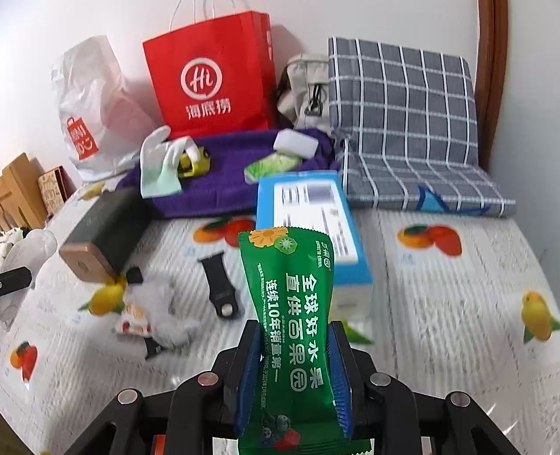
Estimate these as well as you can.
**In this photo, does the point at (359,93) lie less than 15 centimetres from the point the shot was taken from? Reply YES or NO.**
NO

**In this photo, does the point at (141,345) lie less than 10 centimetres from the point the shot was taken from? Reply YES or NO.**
NO

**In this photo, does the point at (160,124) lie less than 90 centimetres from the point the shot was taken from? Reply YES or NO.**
YES

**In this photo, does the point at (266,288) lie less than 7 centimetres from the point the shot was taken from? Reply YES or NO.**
NO

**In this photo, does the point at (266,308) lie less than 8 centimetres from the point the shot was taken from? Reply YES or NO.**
NO

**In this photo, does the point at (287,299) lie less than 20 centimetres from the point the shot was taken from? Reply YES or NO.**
YES

